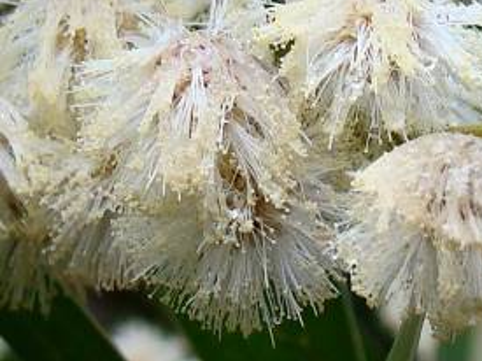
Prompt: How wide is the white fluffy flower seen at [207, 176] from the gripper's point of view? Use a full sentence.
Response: The estimated width of the white fluffy flower seen at [207, 176] is 0.8 cm.

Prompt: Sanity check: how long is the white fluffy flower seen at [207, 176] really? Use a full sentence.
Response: The estimate for the length of the white fluffy flower seen at [207, 176] is 1.3 cm.

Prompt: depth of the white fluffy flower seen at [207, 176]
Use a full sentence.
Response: The white fluffy flower seen at [207, 176] is at a depth of 9.4 cm.

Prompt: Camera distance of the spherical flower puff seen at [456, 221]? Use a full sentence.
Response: The spherical flower puff seen at [456, 221] sits 9.2 cm from the camera.

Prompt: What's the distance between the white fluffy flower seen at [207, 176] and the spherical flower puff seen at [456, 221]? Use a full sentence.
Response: The distance separating the white fluffy flower seen at [207, 176] and the spherical flower puff seen at [456, 221] is roughly 1.0 cm.

